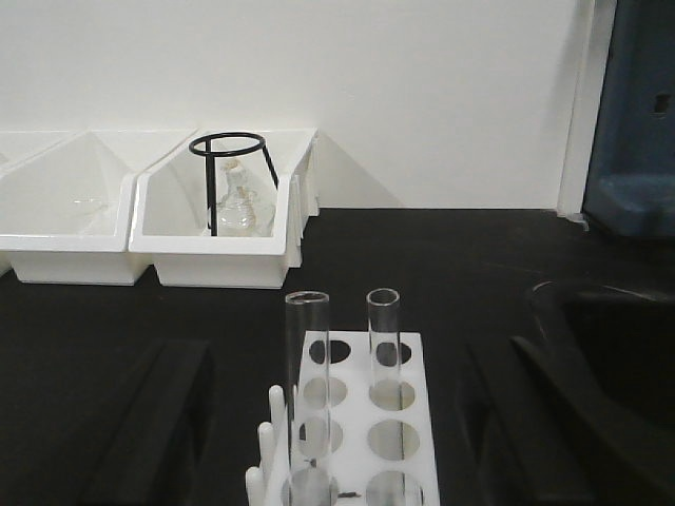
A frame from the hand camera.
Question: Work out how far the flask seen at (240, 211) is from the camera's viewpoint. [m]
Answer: 0.59 m

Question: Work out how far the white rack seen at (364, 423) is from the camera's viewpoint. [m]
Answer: 0.24 m

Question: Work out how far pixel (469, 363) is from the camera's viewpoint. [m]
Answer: 0.10 m

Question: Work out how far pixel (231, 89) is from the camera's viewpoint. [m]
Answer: 0.66 m

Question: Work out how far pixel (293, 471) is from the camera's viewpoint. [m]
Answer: 0.21 m

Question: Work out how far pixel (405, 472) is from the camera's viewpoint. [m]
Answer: 0.22 m

